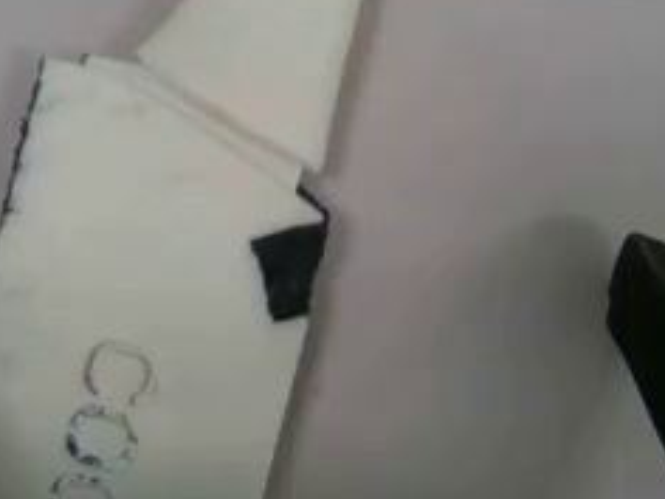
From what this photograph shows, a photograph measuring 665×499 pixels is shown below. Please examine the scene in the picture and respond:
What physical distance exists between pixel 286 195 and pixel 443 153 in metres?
0.036

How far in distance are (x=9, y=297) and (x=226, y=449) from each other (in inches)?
1.33

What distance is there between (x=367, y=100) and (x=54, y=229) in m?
0.054

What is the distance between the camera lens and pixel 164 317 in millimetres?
114

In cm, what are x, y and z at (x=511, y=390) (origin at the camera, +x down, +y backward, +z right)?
(2.2, -14.4, 2.7)

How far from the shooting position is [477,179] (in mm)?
145

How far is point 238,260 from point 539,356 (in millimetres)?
54

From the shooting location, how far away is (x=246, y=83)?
0.119 meters

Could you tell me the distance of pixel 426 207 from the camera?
143 millimetres

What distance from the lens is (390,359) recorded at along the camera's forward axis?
142 mm

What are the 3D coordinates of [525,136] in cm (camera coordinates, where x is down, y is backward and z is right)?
(-1.7, -14.6, 2.9)

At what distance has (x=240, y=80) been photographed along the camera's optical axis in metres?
0.119

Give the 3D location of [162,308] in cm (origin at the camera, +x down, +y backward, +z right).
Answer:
(0.8, -11.4, -2.2)

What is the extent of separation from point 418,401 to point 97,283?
0.055 meters

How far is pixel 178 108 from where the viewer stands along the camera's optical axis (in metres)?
0.114

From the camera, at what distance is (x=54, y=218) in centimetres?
11.0

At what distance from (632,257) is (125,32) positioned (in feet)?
0.255

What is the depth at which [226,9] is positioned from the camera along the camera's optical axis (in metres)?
0.120
